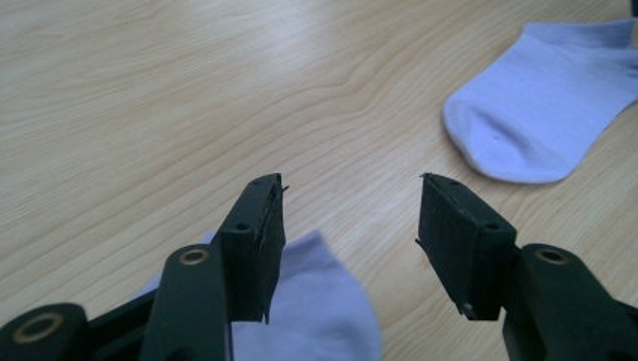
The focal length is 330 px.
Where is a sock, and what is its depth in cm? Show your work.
Pixel: (528, 116)
Edges: (510, 48), (595, 138)
Apparent size = sqrt((595 - 510)^2 + (138 - 48)^2) = 124 px
True size ≈ 8.5 cm
Distance from the camera = focal length * true size / apparent size = 330 * 8.5 / 124 = 22.6 cm
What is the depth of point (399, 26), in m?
0.25
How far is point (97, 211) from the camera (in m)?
0.17
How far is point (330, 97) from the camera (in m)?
0.21
